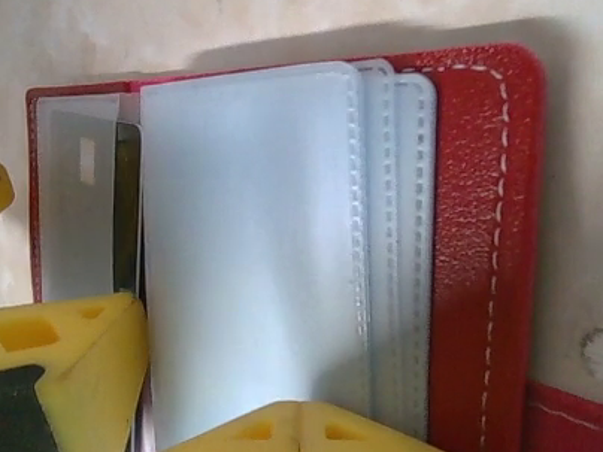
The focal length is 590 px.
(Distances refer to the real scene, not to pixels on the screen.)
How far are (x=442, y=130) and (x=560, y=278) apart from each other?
0.91 inches

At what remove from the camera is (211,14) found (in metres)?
0.118

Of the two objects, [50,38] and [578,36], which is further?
[50,38]

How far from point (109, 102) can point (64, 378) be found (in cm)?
6.9

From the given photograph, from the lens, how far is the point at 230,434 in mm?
79

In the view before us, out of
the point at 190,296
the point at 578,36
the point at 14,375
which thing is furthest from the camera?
the point at 190,296

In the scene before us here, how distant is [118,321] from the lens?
0.372 ft

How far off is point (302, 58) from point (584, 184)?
51mm

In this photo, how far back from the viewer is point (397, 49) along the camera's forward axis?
0.280 feet

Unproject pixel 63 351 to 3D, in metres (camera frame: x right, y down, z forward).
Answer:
(-0.040, 0.021, 0.098)

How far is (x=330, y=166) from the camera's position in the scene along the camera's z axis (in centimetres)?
8.4

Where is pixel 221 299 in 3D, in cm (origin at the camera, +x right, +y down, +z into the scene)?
(-1.4, 1.3, 10.6)

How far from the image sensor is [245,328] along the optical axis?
10.2 centimetres

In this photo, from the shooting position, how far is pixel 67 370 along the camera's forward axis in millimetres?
93

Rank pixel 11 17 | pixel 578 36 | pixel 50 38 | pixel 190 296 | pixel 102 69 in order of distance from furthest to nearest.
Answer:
pixel 11 17
pixel 50 38
pixel 102 69
pixel 190 296
pixel 578 36

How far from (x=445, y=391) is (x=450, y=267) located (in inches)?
0.67

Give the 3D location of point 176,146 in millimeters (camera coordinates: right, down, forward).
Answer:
(-23, -15, 109)

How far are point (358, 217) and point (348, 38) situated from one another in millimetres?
30

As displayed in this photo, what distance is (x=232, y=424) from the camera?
82 millimetres

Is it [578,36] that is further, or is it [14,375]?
[14,375]

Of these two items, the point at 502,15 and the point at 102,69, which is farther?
the point at 102,69

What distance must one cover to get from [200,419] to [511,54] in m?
0.087

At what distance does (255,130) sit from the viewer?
0.307 feet
